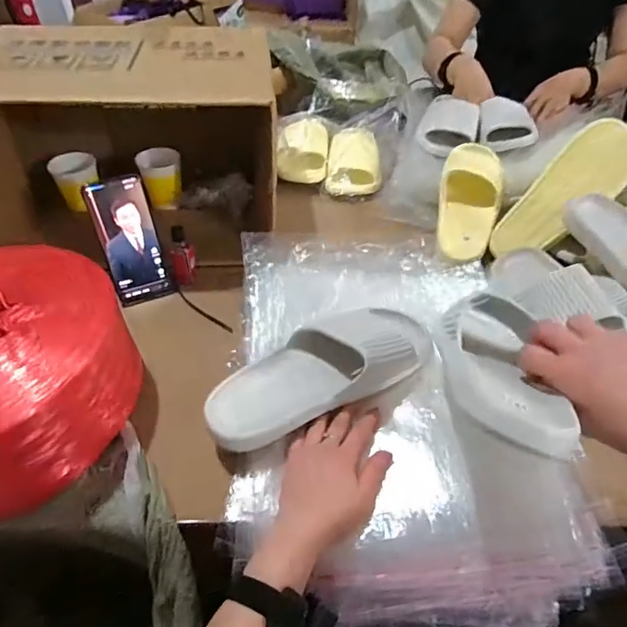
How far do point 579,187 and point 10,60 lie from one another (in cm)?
82.8

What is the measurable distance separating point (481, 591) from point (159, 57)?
0.76 meters

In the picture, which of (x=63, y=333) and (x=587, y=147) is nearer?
(x=63, y=333)

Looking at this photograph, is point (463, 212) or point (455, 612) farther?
point (463, 212)

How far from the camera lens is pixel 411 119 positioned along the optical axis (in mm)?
1118

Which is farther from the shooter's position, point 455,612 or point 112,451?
point 112,451

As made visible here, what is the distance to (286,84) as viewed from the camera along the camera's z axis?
1235mm

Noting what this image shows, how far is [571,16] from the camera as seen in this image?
4.071 feet

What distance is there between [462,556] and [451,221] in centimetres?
53.0

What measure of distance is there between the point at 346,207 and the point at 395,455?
0.52m

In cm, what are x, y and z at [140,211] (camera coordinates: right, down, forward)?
(-23.3, -13.4, 66.9)

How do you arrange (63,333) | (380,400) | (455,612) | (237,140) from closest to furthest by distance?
1. (455,612)
2. (63,333)
3. (380,400)
4. (237,140)

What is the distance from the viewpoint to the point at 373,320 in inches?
23.10

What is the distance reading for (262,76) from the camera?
0.69 metres

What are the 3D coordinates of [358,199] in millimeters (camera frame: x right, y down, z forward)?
(82, -203, 913)

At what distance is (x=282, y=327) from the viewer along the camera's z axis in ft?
2.00

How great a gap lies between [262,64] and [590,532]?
2.293 ft

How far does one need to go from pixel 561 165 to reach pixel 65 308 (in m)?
0.73

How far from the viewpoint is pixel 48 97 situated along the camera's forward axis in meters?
0.58

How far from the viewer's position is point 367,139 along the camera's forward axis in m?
1.02

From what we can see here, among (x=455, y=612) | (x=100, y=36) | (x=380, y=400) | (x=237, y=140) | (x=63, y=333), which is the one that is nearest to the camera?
(x=455, y=612)

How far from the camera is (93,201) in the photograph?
646 mm

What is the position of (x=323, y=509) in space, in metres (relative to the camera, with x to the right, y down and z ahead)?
(0.009, 0.187, 0.448)
